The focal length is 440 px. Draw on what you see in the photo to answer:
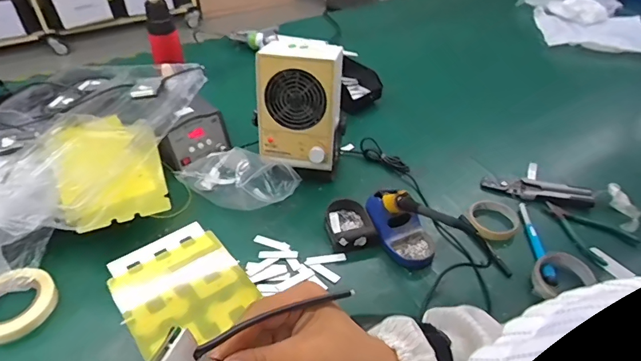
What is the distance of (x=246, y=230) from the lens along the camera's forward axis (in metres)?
0.768

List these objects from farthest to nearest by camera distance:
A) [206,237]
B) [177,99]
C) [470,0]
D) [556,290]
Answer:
[470,0], [177,99], [556,290], [206,237]

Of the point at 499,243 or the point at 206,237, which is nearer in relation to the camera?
the point at 206,237

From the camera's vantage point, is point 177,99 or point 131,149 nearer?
point 131,149

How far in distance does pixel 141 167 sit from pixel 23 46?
2212 millimetres

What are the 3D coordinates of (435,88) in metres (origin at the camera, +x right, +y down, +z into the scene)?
(0.387, -0.308, 1.468)

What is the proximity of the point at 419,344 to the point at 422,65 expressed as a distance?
1282 mm

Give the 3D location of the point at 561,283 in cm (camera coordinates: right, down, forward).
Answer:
(37.5, 16.1, 68.1)

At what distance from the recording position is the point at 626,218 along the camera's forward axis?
784 millimetres

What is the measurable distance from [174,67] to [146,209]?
1.272 ft

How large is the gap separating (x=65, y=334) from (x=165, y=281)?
13.12 inches

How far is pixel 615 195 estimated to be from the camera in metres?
0.794

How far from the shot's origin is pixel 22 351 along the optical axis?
0.690 m

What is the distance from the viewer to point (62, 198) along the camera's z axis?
68.2 cm

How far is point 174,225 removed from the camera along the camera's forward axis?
77.7 centimetres

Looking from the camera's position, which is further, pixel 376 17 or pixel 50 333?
pixel 376 17

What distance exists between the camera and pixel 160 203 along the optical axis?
0.701 metres

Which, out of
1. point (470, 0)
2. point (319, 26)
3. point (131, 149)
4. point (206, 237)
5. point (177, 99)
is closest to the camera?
point (206, 237)

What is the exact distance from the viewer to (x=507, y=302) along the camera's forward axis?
658 millimetres

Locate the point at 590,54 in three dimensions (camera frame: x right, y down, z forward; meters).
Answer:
(0.791, -0.369, 1.280)

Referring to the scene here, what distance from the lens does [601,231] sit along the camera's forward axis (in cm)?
76.5

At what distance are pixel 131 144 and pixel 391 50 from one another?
0.978m

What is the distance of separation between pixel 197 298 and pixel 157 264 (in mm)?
82
